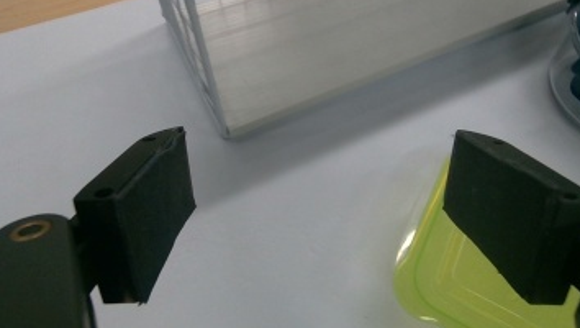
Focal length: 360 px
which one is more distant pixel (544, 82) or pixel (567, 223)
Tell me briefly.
Looks like pixel (544, 82).
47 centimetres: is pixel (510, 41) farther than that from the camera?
Nope.
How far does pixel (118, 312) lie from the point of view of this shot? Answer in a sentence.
The camera is 22.0 centimetres from pixel (118, 312).
